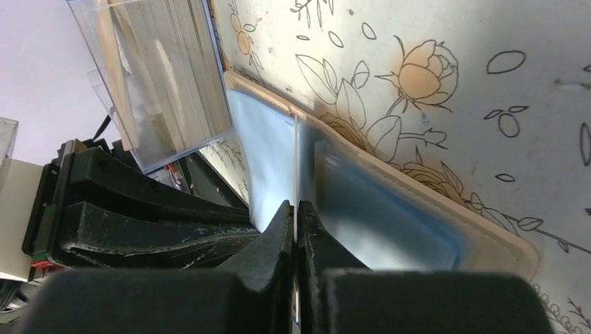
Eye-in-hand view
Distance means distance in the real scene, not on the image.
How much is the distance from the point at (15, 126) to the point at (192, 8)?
9.5 cm

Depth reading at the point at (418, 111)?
9.7 cm

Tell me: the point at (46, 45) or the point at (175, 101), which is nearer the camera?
the point at (175, 101)

